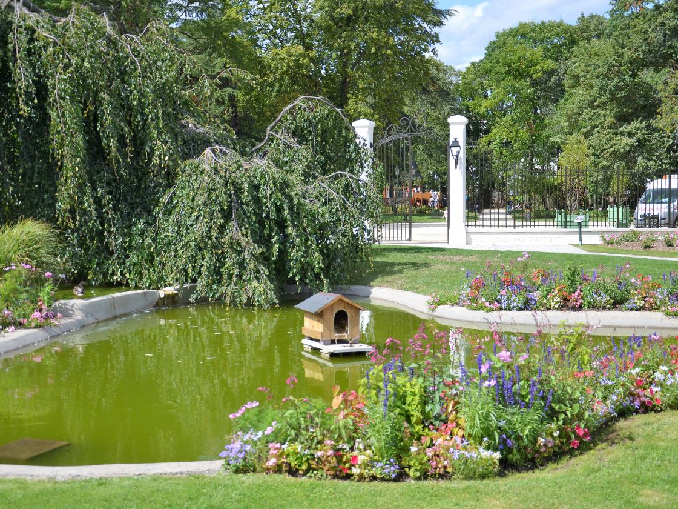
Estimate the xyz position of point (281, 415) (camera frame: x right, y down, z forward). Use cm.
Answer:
(-42, 118, 528)

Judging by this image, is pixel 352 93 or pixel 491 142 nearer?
pixel 352 93

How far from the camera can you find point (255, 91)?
101 ft

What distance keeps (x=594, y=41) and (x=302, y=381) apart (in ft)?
128

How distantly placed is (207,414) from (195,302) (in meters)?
6.56

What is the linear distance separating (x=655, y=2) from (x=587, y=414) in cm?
3421

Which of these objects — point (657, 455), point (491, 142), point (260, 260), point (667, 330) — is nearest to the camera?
point (657, 455)

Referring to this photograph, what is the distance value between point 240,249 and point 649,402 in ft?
24.1

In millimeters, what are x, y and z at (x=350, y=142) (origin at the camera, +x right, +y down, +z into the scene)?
(244, -2450, 15737)

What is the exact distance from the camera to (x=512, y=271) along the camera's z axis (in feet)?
42.4

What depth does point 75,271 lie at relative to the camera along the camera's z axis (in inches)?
500

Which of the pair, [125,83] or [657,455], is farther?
[125,83]

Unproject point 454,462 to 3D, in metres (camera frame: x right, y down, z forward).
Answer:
(0.78, 1.40, 4.87)

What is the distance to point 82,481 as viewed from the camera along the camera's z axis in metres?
4.75

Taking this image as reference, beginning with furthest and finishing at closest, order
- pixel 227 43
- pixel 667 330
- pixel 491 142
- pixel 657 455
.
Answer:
pixel 491 142, pixel 227 43, pixel 667 330, pixel 657 455

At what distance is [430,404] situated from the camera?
5.25 m

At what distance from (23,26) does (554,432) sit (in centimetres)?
1099

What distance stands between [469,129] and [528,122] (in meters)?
6.22

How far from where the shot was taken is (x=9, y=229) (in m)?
11.3

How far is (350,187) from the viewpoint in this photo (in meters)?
14.3

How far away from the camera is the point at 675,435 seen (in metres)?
5.48

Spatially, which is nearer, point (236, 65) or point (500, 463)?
point (500, 463)

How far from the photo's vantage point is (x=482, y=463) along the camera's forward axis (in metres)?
4.87
